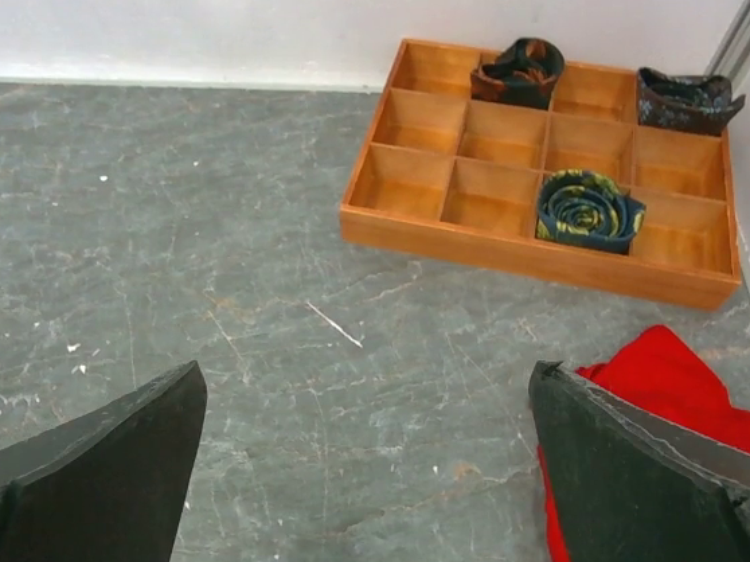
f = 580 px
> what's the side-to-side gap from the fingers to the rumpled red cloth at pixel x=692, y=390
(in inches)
10.0 to the right
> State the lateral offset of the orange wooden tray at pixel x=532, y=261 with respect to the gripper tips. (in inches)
5.7 to the right
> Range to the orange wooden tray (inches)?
20.2
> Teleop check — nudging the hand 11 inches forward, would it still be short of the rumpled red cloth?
no
